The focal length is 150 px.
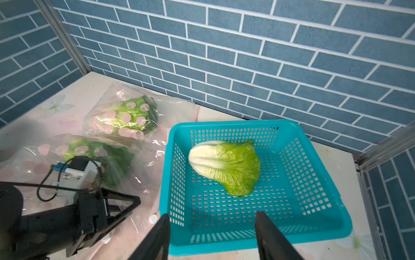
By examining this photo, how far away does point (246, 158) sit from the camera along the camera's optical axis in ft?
1.140

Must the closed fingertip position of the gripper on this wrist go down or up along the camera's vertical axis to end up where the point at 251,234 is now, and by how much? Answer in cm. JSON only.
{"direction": "down", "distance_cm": 12.8}

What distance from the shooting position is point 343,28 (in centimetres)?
29.5

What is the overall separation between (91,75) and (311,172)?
0.917 meters

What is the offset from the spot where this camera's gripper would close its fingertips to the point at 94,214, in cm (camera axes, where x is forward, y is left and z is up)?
(12.7, 17.8, -6.2)

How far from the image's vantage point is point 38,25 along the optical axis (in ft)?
1.740

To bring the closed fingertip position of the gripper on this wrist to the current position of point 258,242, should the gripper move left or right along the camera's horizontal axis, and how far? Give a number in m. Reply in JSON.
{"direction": "right", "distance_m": 0.028}

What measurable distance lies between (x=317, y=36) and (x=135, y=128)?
497mm

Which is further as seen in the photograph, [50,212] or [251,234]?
[251,234]

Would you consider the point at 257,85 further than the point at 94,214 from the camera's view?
Yes

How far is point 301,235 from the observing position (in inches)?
9.89

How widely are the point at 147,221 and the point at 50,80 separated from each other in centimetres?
70.2

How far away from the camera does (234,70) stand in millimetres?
450

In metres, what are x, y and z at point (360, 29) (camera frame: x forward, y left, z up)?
(0.287, -0.296, 0.194)

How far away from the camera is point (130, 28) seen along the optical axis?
0.486 metres

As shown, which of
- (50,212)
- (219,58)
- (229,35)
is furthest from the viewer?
(219,58)

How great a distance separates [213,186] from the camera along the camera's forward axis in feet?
1.298

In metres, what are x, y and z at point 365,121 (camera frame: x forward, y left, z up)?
(0.405, -0.435, 0.035)

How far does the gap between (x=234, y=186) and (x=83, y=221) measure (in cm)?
27.8

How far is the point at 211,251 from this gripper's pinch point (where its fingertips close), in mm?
187

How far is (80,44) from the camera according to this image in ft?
2.042

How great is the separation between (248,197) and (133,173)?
1.071ft

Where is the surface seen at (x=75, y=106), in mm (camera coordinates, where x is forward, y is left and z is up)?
(559, 517, 100)

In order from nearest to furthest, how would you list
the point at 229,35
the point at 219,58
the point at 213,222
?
the point at 213,222, the point at 229,35, the point at 219,58

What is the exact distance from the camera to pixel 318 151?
1.577 ft

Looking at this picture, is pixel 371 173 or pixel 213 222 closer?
pixel 213 222

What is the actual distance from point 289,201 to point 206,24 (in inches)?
19.22
